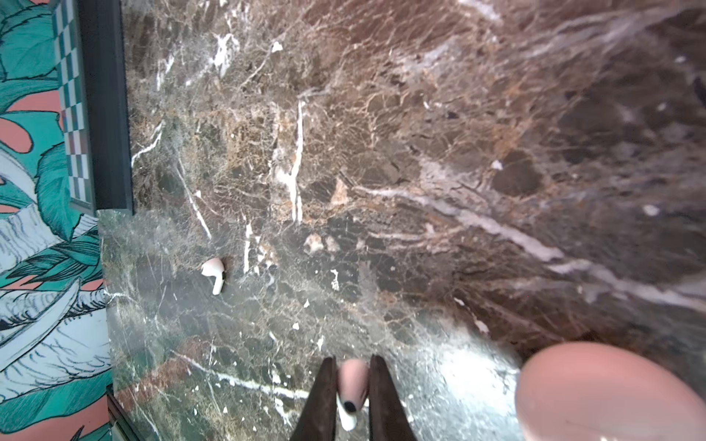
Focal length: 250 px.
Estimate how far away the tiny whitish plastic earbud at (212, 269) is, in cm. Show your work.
Physical size ≈ 2.6 cm
Edges: (207, 260), (222, 287)
Apparent size = √((222 − 207)² + (287 − 260)²) = 31 px
Depth = focal length × physical size ÷ apparent size = 250 × 2.6 ÷ 31 = 21.0 cm
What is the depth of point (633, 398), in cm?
7.2
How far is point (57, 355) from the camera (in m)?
0.432
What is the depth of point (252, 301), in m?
0.200
